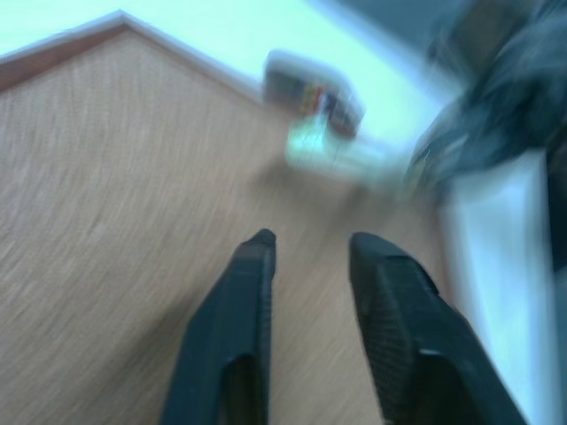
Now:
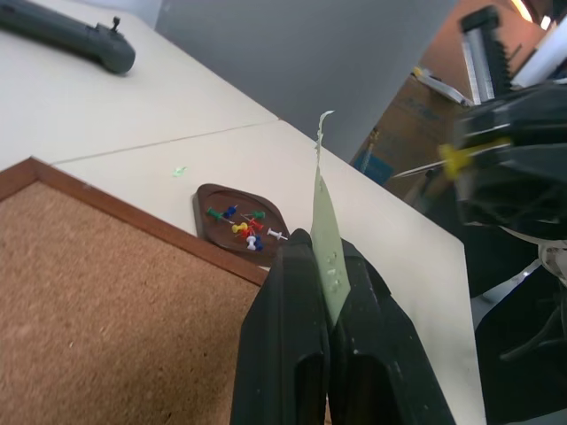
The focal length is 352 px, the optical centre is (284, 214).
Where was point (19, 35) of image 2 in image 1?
out of view
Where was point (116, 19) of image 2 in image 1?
out of view
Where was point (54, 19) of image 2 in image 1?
out of view
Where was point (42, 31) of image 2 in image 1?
out of view
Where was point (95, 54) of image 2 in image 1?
out of view
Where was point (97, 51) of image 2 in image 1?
out of view
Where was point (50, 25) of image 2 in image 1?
out of view
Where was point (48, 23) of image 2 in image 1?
out of view
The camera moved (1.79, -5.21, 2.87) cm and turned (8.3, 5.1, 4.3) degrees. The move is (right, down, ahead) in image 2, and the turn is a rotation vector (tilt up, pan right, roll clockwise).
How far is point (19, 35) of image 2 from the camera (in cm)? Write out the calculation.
Same point in image 1: out of view, so can't triangulate
Estimated depth: about 41.3 cm
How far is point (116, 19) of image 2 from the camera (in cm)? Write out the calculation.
Same point in image 1: out of view, so can't triangulate
Estimated depth: about 46.5 cm
